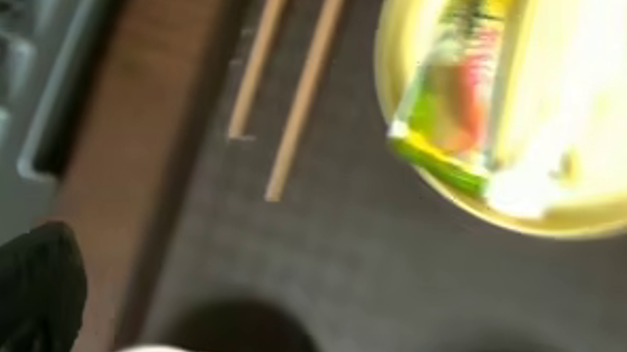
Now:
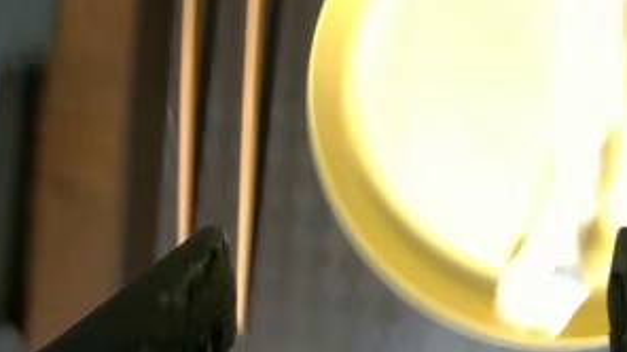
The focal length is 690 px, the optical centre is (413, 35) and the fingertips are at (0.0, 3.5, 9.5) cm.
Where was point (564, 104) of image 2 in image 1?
[572, 66]
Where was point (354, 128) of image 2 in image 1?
[410, 58]
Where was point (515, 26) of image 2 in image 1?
[549, 7]
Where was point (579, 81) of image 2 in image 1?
[587, 52]
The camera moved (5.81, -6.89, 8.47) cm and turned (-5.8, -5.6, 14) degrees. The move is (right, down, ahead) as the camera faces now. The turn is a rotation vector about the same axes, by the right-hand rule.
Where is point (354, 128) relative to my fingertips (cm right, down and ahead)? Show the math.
In image 1: (410, 58)
Lens distortion: small
Corrected for the turn = (410, 58) rotated by (5.8, 5.6, -14) degrees = (474, -20)
Parallax in y = -20 - 128 = -148 px
Pixels from centre = -20 - 35 = -55 px
Depth = (focal length * move down - pixels from centre * move ahead) / parallax = (690 * (-6.89) - (-55) * 8.47) / (-148) = (-4754.1 - (-465.85)) / (-148) = -4288.25 / (-148) = 29.0 cm
Right of the camera = (x - centre x) * depth / focal length = (354 - 413) * 29.0 / 690 = -2.5 cm
Down from the camera = (y - centre y) * depth / focal length = (128 - 35) * 29.0 / 690 = 3.9 cm
Offset = (right, down, depth) - fingertips = (-2.5, 3.9, 29.0) - (0.0, 3.5, 9.5) = (-2.5, 0.4, 19.5) cm
Between the fingers? no
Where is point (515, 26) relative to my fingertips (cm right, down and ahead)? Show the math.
In image 1: (549, 7)
Lens distortion: small
Corrected for the turn = (549, 7) rotated by (5.8, 5.6, -14) degrees = (602, -106)
Parallax in y = -106 - 26 = -132 px
Pixels from centre = -106 - 35 = -141 px
Depth = (focal length * move down - pixels from centre * move ahead) / parallax = (690 * (-6.89) - (-141) * 8.47) / (-132) = (-4754.1 - (-1194.27)) / (-132) = -3559.83 / (-132) = 27.0 cm
Right of the camera = (x - centre x) * depth / focal length = (515 - 413) * 27.0 / 690 = 4.0 cm
Down from the camera = (y - centre y) * depth / focal length = (26 - 35) * 27.0 / 690 = -0.4 cm
Offset = (right, down, depth) - fingertips = (4.0, -0.4, 27.0) - (0.0, 3.5, 9.5) = (4.0, -3.9, 17.5) cm
Between the fingers? no
